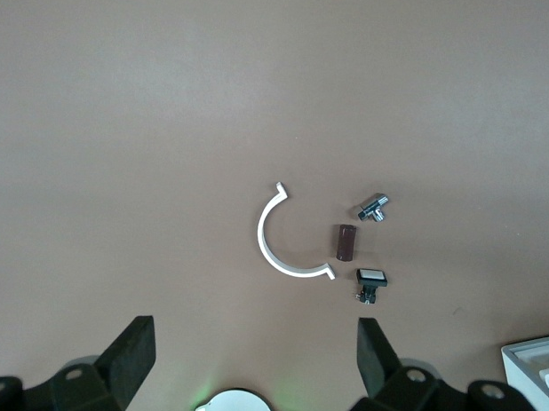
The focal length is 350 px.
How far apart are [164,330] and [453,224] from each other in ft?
1.94

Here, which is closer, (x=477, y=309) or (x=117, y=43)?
(x=117, y=43)

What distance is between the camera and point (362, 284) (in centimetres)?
64.2

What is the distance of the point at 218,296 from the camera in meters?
0.67

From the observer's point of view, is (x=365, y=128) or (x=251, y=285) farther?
(x=251, y=285)

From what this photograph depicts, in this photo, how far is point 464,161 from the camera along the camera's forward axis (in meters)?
0.58

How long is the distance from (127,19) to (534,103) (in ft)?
2.25

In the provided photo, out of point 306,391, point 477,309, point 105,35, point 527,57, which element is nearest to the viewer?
point 527,57

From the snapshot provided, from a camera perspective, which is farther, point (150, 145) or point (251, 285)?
point (251, 285)

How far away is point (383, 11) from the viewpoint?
1.779 ft

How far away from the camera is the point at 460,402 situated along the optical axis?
0.10 m

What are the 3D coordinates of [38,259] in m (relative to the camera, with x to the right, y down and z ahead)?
(-0.472, 0.108, 0.686)

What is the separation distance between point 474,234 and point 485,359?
25.8 centimetres

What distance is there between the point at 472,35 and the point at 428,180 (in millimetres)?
238

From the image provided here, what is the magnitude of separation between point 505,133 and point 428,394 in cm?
60.5

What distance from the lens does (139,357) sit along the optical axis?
0.451 feet

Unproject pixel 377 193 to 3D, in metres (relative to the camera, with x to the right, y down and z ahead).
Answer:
(0.182, -0.022, 0.605)

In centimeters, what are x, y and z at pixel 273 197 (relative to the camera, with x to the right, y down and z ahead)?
(-0.2, -1.4, 62.1)

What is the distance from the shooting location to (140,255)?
666mm

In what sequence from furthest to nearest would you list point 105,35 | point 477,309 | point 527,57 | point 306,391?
1. point 306,391
2. point 477,309
3. point 105,35
4. point 527,57

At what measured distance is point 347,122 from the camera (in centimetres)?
58.3

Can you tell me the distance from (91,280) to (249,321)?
325 mm

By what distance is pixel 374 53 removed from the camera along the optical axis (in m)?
0.56
